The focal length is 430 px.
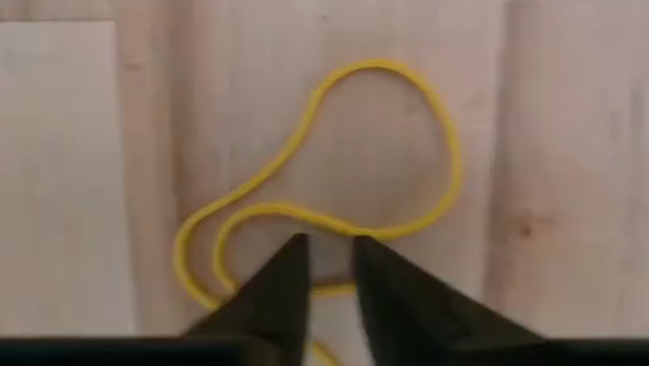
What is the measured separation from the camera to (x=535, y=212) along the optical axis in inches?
3.86

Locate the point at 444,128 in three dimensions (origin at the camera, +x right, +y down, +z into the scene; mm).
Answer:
(26, -12, 95)

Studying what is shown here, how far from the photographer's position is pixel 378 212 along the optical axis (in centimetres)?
10.0

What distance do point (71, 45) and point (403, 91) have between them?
76mm

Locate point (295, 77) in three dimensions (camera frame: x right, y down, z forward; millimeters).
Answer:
(-7, -23, 94)

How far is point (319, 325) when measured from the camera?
0.350 feet

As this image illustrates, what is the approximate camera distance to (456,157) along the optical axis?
0.317 feet

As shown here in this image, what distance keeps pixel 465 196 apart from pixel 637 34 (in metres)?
0.047

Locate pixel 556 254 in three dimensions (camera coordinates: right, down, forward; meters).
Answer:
(0.052, 0.016, 0.099)

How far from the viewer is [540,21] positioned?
0.090 meters

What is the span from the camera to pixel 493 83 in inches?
3.66

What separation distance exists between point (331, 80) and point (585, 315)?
0.261 ft

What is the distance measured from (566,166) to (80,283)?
12.0 centimetres

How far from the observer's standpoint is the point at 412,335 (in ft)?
0.220

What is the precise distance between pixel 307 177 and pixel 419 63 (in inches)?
1.36

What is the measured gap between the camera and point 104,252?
10.4 centimetres

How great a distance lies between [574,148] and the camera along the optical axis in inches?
3.76

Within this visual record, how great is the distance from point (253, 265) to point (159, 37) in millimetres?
57
